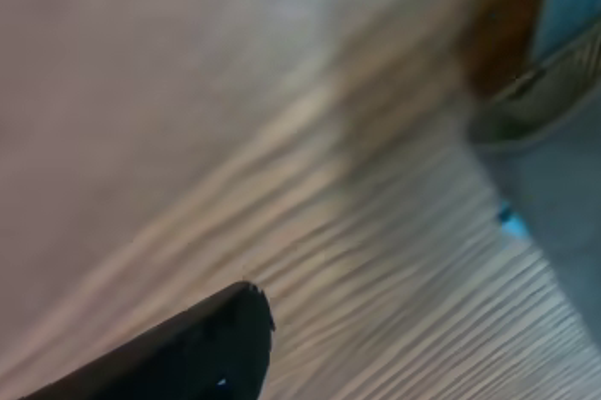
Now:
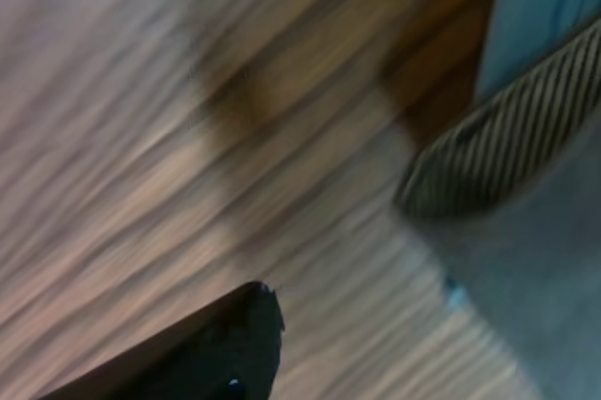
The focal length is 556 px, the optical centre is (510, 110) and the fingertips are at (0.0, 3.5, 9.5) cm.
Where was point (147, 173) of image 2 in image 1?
[282, 113]
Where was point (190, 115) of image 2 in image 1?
[319, 69]
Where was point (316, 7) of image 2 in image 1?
out of view
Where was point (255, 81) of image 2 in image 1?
[366, 46]
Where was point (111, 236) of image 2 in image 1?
[251, 163]
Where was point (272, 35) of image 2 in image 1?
[382, 11]
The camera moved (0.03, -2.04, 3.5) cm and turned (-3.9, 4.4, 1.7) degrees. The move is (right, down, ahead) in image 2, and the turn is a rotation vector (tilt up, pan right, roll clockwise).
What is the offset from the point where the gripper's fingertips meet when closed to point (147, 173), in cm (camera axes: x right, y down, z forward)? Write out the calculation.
Same point in image 1: (282, 113)
Lens distortion: small
With the camera's turn undone = (282, 113) rotated by (3.9, -4.4, -1.7) degrees = (230, 82)
Disparity in y = 82 - 173 = -91 px
Pixels from centre = 82 - 110 = -28 px
Depth = (focal length * move down - pixels from centre * move ahead) / disparity = (556 * (-2.04) - (-28) * 3.5) / (-91) = (-1134.24 - (-98)) / (-91) = -1036.24 / (-91) = 11.4 cm
Right of the camera = (x - centre x) * depth / focal length = (147 - 510) * 11.4 / 556 = -7.4 cm
Down from the camera = (y - centre y) * depth / focal length = (173 - 110) * 11.4 / 556 = 1.3 cm
From the fingertips = (right, down, depth) - fingertips = (-7.4, 1.3, 11.4) - (0.0, 3.5, 9.5) = (-7.4, -2.2, 1.9) cm
Would closing now pinch that exact spot? no
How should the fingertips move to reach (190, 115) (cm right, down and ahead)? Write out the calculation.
Same point in image 1: (319, 69)
Lens distortion: small
With the camera's turn undone = (319, 69) rotated by (3.9, -4.4, -1.7) degrees = (267, 35)
Disparity in y = 35 - 115 = -80 px
Pixels from centre = 35 - 110 = -75 px
Depth = (focal length * move down - pixels from centre * move ahead) / disparity = (556 * (-2.04) - (-75) * 3.5) / (-80) = (-1134.24 - (-262.5)) / (-80) = -871.74 / (-80) = 10.9 cm
Right of the camera = (x - centre x) * depth / focal length = (190 - 510) * 10.9 / 556 = -6.3 cm
Down from the camera = (y - centre y) * depth / focal length = (115 - 110) * 10.9 / 556 = 0.1 cm
From the fingertips = (right, down, depth) - fingertips = (-6.3, 0.1, 10.9) - (0.0, 3.5, 9.5) = (-6.3, -3.4, 1.4) cm
Would closing now pinch that exact spot? no
